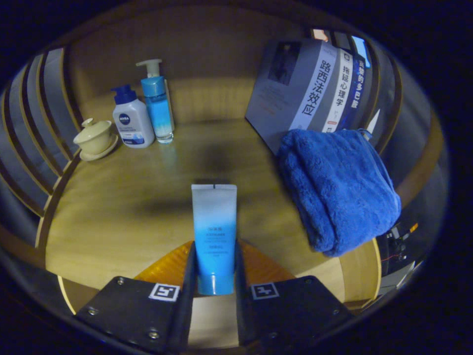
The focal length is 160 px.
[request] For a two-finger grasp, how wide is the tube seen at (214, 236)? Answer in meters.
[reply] About 0.035m, judging by the image.
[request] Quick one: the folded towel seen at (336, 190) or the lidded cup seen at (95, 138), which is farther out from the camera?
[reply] The lidded cup, I'd say.
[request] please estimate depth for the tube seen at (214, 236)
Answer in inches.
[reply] Around 4.9in.
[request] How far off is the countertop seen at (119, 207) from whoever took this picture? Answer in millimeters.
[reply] Roughly 186mm.
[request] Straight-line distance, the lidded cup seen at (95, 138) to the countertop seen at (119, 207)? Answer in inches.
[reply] My estimate is 6.3in.
